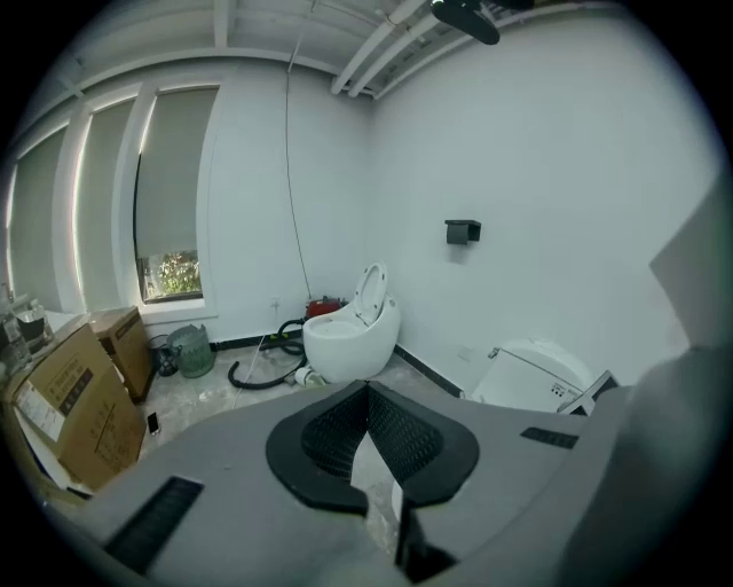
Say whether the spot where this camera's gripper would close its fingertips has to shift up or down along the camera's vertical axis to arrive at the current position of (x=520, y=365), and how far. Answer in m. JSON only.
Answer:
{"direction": "down", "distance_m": 0.213}

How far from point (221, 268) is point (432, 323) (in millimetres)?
1798

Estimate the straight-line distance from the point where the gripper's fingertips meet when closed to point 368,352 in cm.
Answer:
104.2

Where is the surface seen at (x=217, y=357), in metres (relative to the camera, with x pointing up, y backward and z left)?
(-0.586, -1.213, 1.367)

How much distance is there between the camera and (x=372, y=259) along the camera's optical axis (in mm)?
1760

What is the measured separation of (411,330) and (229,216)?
1840 millimetres

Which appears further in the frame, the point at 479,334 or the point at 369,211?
the point at 369,211

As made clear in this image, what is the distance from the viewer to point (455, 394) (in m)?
1.046

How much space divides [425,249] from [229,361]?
1.862m

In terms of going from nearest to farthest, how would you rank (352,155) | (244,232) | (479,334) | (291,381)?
(479,334) < (291,381) < (244,232) < (352,155)

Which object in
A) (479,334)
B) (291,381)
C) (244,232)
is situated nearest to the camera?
(479,334)

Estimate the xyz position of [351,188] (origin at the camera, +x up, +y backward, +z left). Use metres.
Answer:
(1.073, -1.610, 0.172)

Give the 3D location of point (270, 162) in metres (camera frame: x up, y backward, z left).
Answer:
(1.166, -1.198, 0.864)

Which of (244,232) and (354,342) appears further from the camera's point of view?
(244,232)

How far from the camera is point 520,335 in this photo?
71.4 cm

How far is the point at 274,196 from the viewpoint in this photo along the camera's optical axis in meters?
1.310

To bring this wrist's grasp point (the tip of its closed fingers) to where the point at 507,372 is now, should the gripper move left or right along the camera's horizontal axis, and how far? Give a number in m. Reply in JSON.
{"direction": "right", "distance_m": 0.526}

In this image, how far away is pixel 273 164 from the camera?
3.984ft

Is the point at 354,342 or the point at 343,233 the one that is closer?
the point at 354,342

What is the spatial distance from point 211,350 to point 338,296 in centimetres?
140.0

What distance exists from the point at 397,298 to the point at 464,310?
62.0cm

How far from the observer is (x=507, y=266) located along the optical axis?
750mm

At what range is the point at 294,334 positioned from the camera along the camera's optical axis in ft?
5.450

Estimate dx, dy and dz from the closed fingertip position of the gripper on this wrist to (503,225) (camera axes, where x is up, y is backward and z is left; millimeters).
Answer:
(409, -624, -705)

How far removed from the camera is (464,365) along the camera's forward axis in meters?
1.008

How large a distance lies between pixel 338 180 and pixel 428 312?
4.925 ft

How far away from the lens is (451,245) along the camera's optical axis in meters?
1.019
